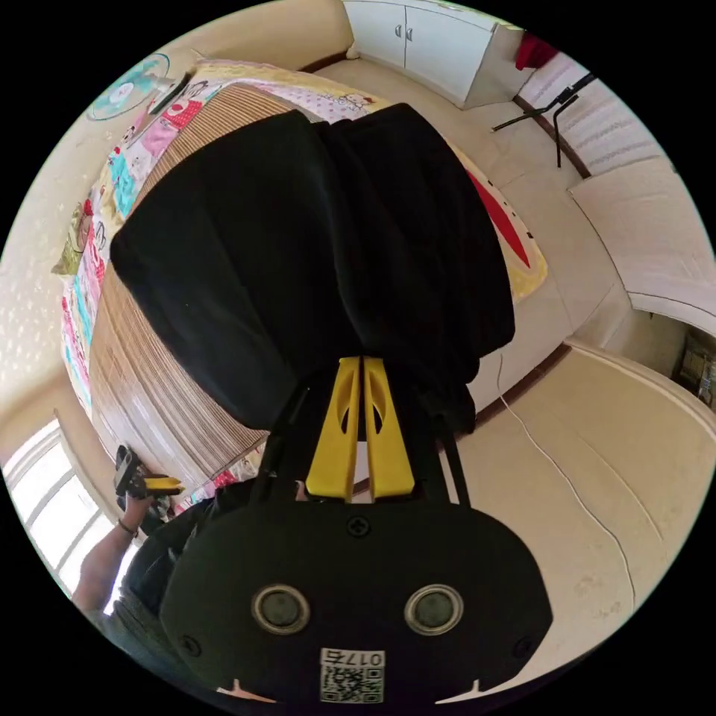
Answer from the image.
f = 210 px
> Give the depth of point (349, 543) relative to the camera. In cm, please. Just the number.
4.0
